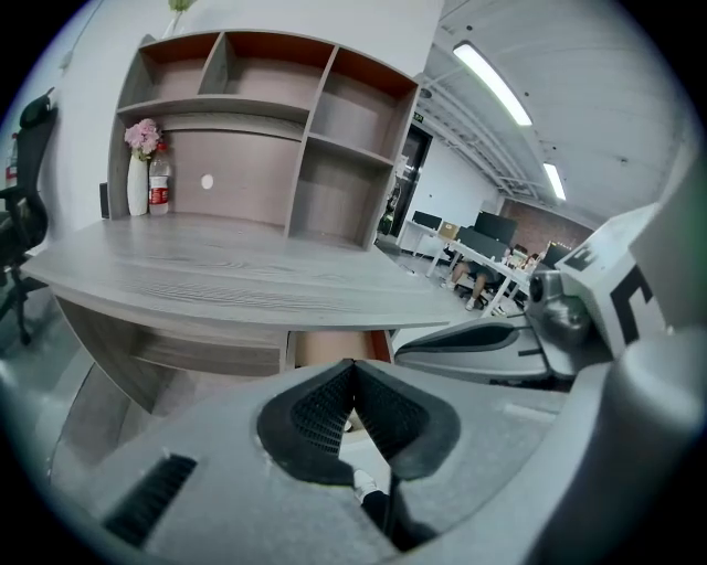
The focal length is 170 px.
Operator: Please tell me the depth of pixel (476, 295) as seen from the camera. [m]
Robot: 2.098
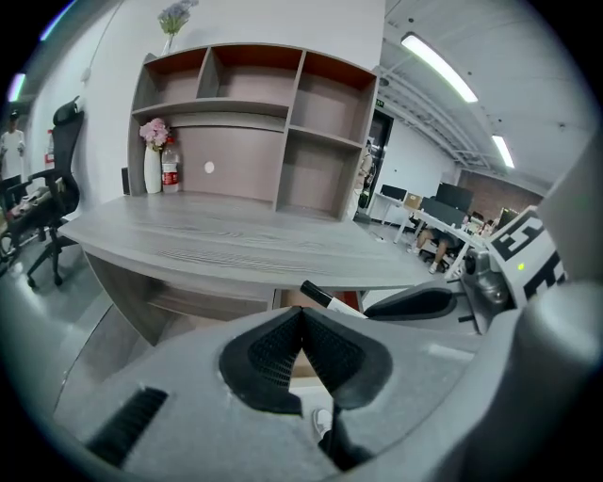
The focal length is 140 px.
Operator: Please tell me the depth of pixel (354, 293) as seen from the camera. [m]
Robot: 0.309
